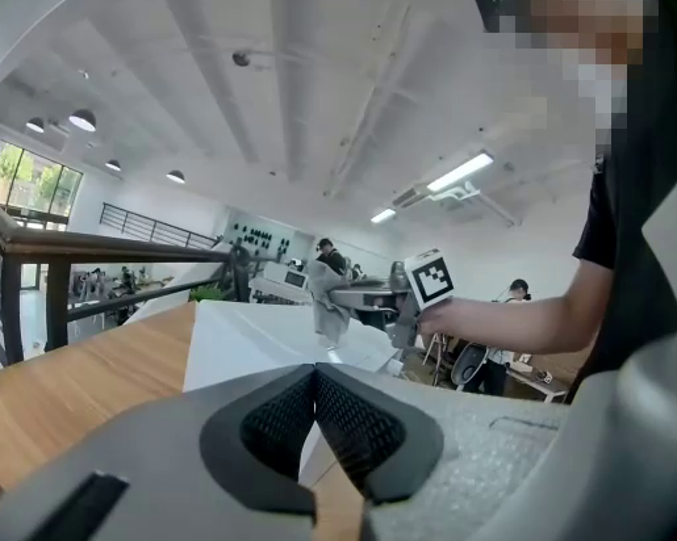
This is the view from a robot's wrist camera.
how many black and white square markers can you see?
just one
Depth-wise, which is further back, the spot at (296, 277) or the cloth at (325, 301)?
The spot at (296, 277).
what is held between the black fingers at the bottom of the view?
nothing that i can see
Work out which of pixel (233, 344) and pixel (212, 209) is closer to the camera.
Pixel (233, 344).
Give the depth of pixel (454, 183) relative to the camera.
About 2.60 meters.
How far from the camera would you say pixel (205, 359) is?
About 0.28 meters.
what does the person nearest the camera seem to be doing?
they seem to be using a hand-held gripper over a table.
